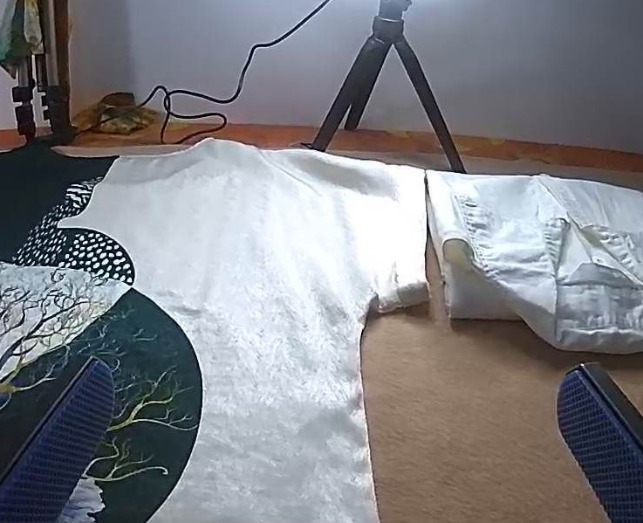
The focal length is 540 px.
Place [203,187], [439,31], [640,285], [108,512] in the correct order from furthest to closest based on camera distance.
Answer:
[439,31], [203,187], [640,285], [108,512]

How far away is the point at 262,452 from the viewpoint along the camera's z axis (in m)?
0.267

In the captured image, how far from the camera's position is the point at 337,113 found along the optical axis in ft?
1.773

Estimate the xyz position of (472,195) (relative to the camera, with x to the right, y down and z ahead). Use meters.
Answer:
(0.118, -0.051, 0.408)

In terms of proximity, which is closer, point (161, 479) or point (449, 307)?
point (161, 479)

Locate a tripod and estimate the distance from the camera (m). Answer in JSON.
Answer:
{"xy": [388, 29], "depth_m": 0.513}

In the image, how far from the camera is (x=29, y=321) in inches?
12.75

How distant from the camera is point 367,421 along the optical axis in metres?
0.289

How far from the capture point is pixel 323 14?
59.4 centimetres

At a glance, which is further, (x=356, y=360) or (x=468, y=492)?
(x=356, y=360)

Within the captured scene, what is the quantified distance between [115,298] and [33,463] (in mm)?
292

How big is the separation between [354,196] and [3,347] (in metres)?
0.324

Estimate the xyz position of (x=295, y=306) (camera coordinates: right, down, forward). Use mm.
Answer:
(-18, 31, 368)

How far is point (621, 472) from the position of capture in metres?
0.080

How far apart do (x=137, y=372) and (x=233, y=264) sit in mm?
124

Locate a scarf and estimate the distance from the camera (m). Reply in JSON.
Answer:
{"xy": [32, 10], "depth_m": 0.517}

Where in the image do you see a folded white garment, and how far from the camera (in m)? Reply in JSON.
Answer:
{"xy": [572, 278], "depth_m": 0.333}

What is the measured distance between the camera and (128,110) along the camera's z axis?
2.111 feet

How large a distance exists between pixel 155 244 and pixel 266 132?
0.946 ft

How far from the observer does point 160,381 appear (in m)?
0.300
